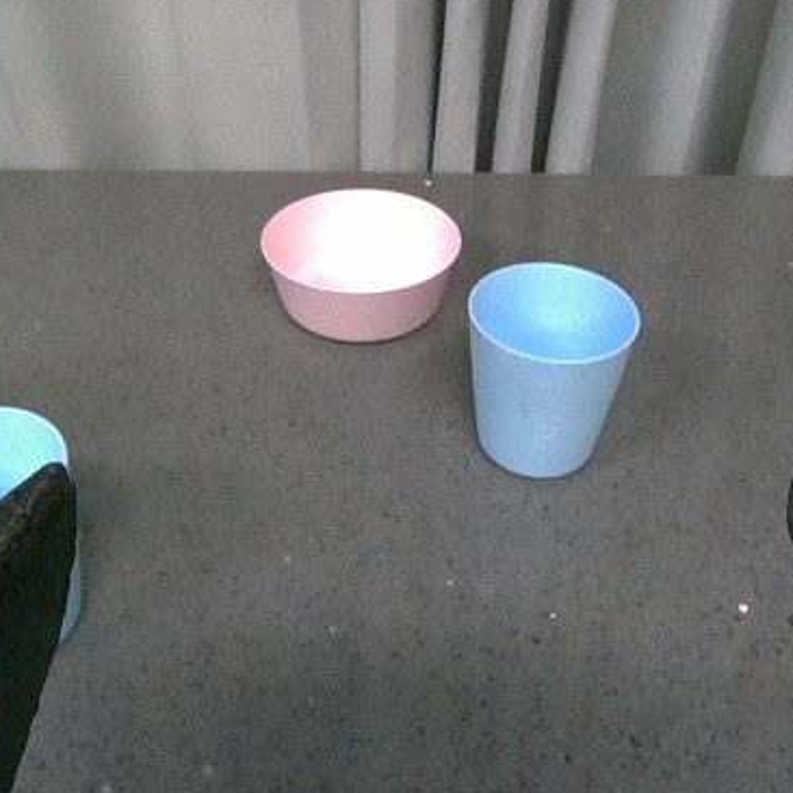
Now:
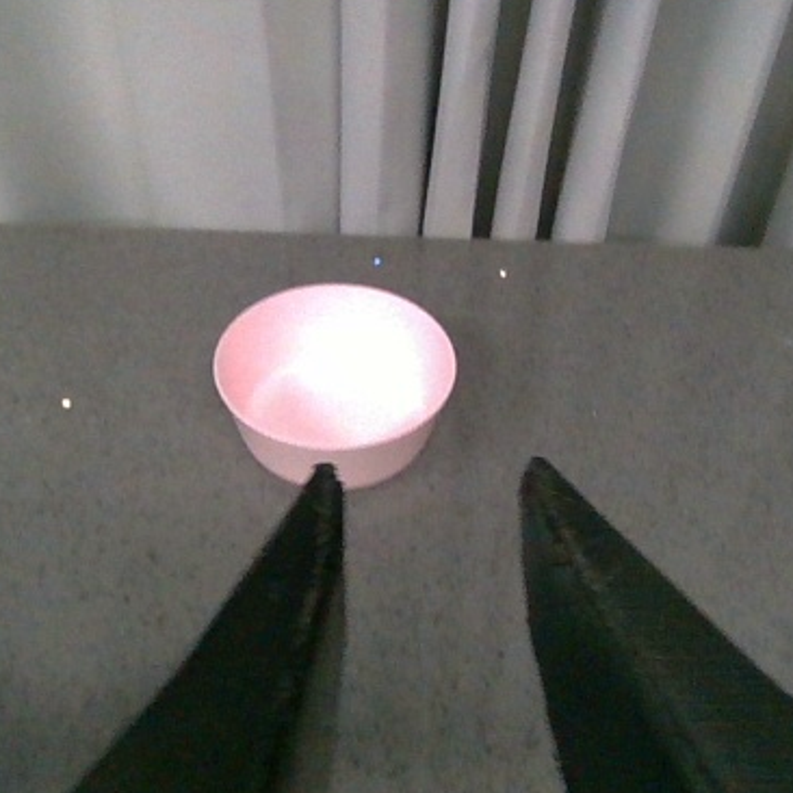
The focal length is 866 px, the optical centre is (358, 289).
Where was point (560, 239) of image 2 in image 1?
[551, 170]
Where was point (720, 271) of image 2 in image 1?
[690, 192]
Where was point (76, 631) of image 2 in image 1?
[157, 437]
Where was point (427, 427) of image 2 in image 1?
[439, 289]
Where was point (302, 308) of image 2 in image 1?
[333, 204]
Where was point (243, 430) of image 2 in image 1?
[287, 295]
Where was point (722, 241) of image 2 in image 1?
[695, 174]
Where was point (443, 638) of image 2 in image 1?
[453, 437]
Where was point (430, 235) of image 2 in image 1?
[438, 170]
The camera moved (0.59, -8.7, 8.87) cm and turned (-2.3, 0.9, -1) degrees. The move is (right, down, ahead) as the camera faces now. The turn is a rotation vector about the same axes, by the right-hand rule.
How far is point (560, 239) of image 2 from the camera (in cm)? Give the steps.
Match in image 1: (551, 170)
Lens distortion: small
Without the rotation = (551, 170) rotated by (2.3, -0.9, 1) degrees = (540, 138)
Shift in y = 138 − 239 = -101 px
Pixels from centre = 138 − 289 = -151 px
Depth = (focal length × move down − pixels from centre × move ahead) / shift = (866 × (-8.7) − (-151) × 8.87) / (-101) = (-7534.2 − (-1339.37)) / (-101) = -6194.83 / (-101) = 61.3 cm
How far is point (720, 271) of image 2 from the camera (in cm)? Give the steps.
Match in image 1: (690, 192)
Lens distortion: small
Without the rotation = (690, 192) rotated by (2.3, -0.9, 1) degrees = (678, 163)
Shift in y = 163 − 271 = -108 px
Pixels from centre = 163 − 289 = -126 px
Depth = (focal length × move down − pixels from centre × move ahead) / shift = (866 × (-8.7) − (-126) × 8.87) / (-108) = (-7534.2 − (-1117.62)) / (-108) = -6416.58 / (-108) = 59.4 cm
